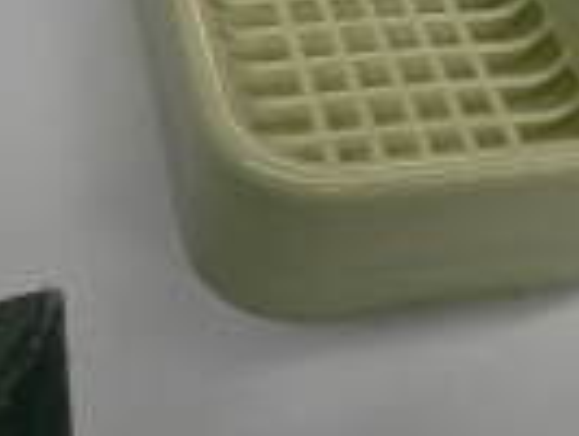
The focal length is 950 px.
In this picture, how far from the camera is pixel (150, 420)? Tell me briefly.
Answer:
Pixel (150, 420) lies at roughly 15.2 centimeters from the camera.
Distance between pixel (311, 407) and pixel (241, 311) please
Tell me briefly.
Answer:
The actual distance between pixel (311, 407) and pixel (241, 311) is close to 2.2 centimeters.
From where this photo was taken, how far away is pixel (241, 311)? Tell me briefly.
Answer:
From where the picture was taken, pixel (241, 311) is about 16.7 centimeters away.
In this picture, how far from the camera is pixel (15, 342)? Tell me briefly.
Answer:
In this image, the depth of pixel (15, 342) is roughly 8.7 centimeters.
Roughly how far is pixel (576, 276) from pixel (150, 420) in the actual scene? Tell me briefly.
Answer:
The vector from pixel (576, 276) to pixel (150, 420) has a length of 8.2 centimeters.
